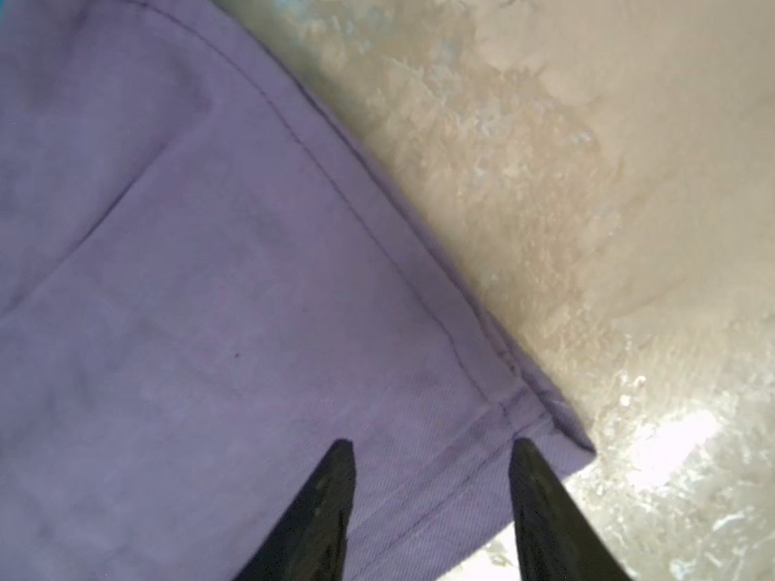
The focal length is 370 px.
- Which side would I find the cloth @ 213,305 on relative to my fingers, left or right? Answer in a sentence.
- I'd say left.
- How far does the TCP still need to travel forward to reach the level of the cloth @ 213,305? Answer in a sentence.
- It's 6.0 centimeters.
